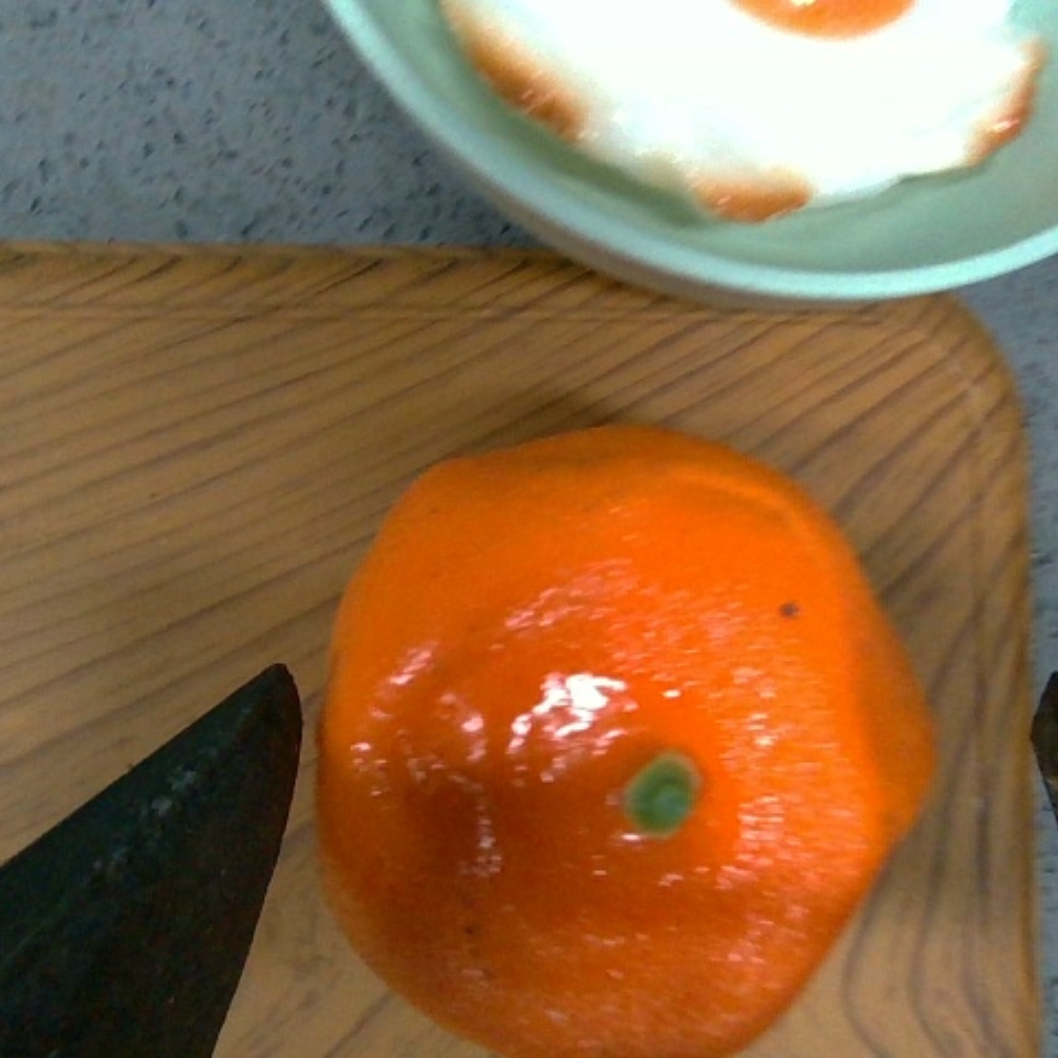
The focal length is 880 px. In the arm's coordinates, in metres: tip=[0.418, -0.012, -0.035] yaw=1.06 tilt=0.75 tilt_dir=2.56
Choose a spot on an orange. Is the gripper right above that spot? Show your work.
Orange: at (627, 739)
Where the gripper would land: (667, 701)
Error right in the image ≈ -0.008 m
Error up in the image ≈ -0.004 m
Image right, in the arm's axes = (cos(yaw), sin(yaw)) = (cos(1.06), sin(1.06)) = (0.489, 0.872)
Image up, in the arm's axes = (-sin(yaw), cos(yaw)) = (-0.872, 0.489)
Move = error right × image right + error up × image up = -0.008 × (0.489, 0.872) + (-0.004) × (-0.872, 0.489) = (0.000, -0.009) m
Goal = tip + move = (0.418, -0.012) + (0.000, -0.009) = (0.418, -0.021) m
Distance to move = √(0.000² + (-0.009)²) = 0.009 m
Lined up (within 0.02 m)? 0.009 < 0.02, so yes
